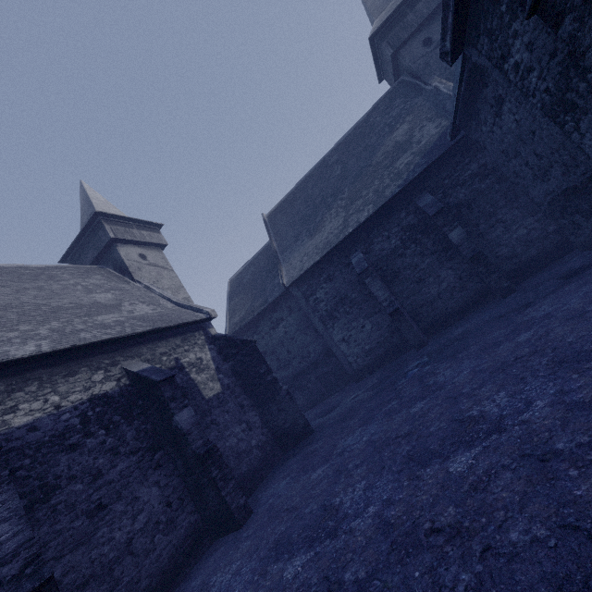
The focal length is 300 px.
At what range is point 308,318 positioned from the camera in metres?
18.7

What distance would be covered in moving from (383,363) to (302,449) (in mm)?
6853

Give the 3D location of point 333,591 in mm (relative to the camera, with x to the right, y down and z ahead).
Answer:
(508, 4009, 4016)

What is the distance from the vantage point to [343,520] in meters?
5.39

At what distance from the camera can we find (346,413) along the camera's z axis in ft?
40.1

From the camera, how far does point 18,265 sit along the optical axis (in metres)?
13.0

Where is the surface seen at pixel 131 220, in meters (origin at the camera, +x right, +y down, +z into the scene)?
(-9.78, -4.49, 17.62)

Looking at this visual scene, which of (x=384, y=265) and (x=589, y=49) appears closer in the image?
(x=589, y=49)

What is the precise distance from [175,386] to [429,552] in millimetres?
8093

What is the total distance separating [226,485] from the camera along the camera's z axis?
28.2ft

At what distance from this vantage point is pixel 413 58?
16562 mm

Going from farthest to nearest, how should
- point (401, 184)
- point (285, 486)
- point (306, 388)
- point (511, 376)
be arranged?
point (306, 388), point (401, 184), point (285, 486), point (511, 376)

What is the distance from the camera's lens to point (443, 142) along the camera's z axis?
14.1 meters

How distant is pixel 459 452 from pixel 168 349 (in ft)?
33.5

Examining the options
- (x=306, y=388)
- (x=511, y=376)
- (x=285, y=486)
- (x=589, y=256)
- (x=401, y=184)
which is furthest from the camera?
(x=306, y=388)

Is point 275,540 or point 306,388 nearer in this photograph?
point 275,540

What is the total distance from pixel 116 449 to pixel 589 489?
32.1 ft

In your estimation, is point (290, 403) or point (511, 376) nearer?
point (511, 376)

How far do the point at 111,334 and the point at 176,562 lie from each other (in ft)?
22.1

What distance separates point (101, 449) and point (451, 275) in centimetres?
1537

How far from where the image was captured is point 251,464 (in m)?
11.1

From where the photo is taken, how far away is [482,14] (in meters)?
6.32

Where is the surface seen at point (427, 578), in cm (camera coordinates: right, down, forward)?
(147, 316, 331)
